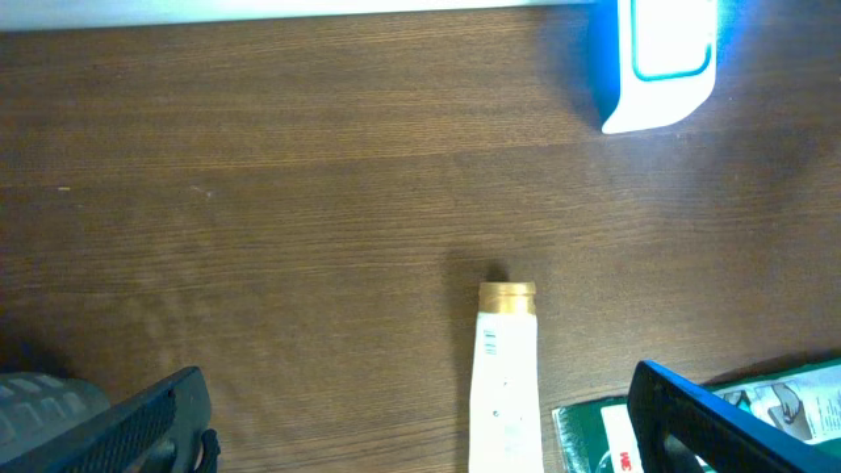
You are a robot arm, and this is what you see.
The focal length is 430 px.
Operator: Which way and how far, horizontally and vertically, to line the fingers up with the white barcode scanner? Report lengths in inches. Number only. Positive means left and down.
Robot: [-7.9, -2.6]
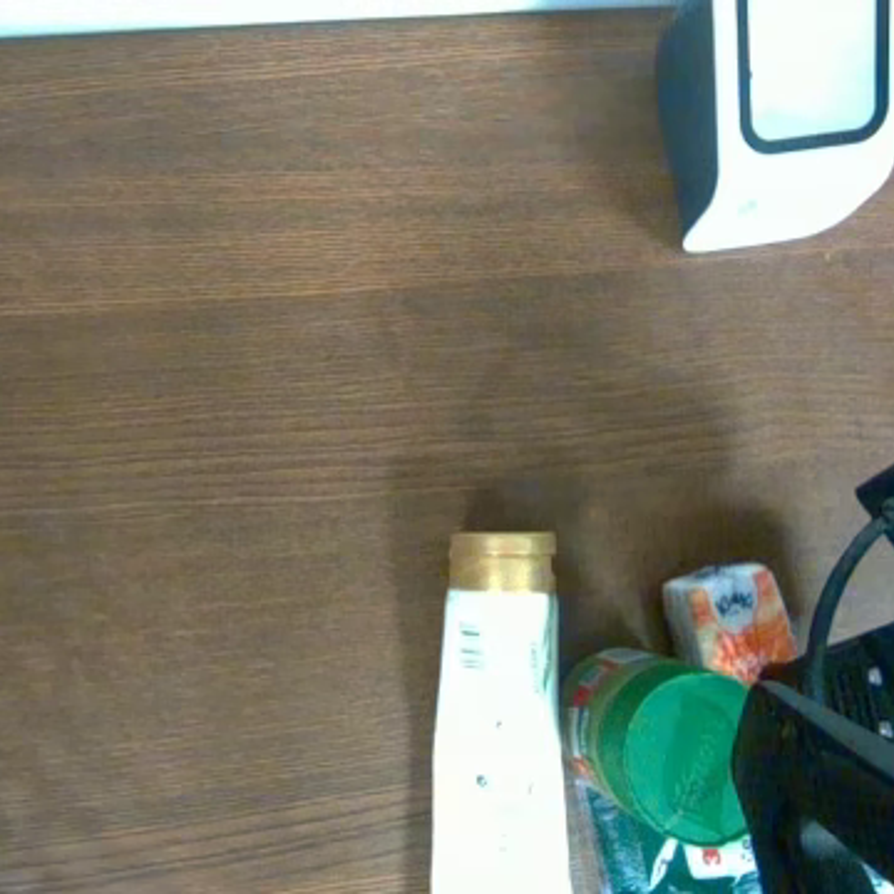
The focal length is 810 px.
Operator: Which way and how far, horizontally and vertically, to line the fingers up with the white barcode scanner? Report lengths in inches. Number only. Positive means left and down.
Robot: [-7.6, -2.7]
